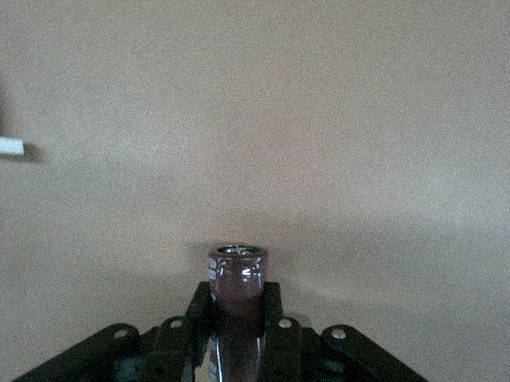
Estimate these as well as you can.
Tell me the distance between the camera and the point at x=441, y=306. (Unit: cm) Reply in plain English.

Somewhere near 17.6 cm.

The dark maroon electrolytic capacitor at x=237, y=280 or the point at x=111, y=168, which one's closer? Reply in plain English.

That would be the dark maroon electrolytic capacitor at x=237, y=280.

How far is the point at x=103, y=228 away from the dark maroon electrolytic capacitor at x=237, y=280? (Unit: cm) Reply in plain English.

Estimated: 8.8 cm.

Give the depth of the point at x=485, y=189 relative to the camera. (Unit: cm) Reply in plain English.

About 17.6 cm from the camera.

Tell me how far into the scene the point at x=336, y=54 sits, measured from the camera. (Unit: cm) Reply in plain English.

Somewhere near 17.4 cm.

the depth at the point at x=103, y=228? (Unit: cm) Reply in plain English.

17.3 cm, roughly.

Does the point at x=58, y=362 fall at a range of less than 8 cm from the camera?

no

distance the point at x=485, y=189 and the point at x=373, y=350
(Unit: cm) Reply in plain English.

approx 13.1 cm

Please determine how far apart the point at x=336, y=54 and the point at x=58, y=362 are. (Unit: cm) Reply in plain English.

About 18.8 cm apart.

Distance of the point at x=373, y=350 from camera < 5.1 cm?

no

